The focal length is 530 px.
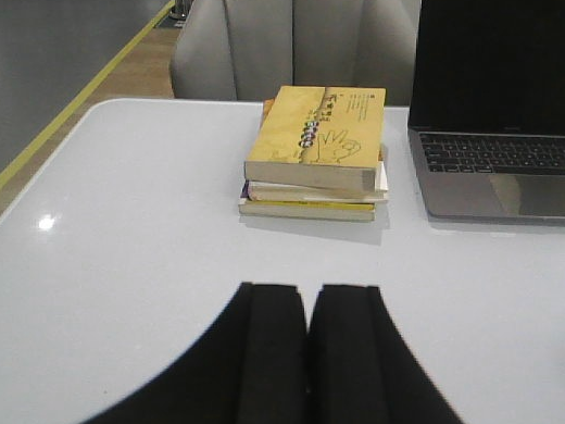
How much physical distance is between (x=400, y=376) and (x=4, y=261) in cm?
54.2

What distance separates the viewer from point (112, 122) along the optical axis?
2.571 feet

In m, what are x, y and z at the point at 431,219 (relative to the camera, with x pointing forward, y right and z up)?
(0.593, 0.168, -0.008)

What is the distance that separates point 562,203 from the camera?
600mm

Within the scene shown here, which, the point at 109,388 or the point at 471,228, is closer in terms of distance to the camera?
the point at 109,388

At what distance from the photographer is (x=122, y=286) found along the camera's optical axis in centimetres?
51.3

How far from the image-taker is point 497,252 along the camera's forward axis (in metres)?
0.546

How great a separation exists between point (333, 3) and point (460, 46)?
15.59 inches

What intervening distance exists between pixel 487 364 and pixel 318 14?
2.608 ft

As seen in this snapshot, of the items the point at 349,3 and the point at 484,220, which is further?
the point at 349,3

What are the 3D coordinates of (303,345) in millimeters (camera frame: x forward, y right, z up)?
(94, 4, -23)

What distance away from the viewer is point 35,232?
1.898 feet

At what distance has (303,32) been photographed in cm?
106.1

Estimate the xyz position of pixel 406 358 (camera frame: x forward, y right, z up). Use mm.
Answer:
(89, 21, -25)

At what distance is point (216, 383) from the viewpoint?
0.264 feet

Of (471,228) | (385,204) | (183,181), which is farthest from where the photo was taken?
(183,181)

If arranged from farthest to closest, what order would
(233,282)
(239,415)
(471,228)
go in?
(471,228), (233,282), (239,415)

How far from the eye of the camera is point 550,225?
0.581 meters

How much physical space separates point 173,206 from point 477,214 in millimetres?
344

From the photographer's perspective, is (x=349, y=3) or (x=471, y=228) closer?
(x=471, y=228)

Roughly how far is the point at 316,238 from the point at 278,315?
468 mm

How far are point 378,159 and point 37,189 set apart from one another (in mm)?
397

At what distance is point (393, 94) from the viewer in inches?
39.85
